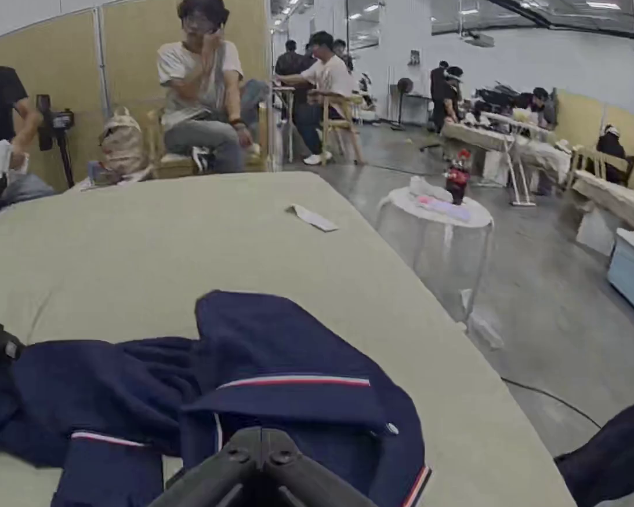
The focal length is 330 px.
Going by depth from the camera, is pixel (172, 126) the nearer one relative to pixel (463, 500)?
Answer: no
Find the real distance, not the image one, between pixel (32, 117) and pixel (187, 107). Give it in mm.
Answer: 738
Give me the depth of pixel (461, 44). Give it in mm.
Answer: 6714
